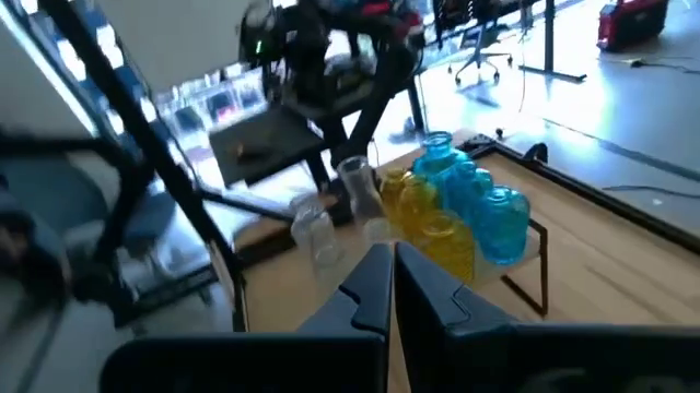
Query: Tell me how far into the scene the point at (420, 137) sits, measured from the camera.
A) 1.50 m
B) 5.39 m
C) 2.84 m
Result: C)
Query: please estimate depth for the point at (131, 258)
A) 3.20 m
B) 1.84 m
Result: B)
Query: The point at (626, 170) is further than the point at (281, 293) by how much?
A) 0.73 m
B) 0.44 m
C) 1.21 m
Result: C)
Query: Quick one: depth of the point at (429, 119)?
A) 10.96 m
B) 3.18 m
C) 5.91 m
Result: B)
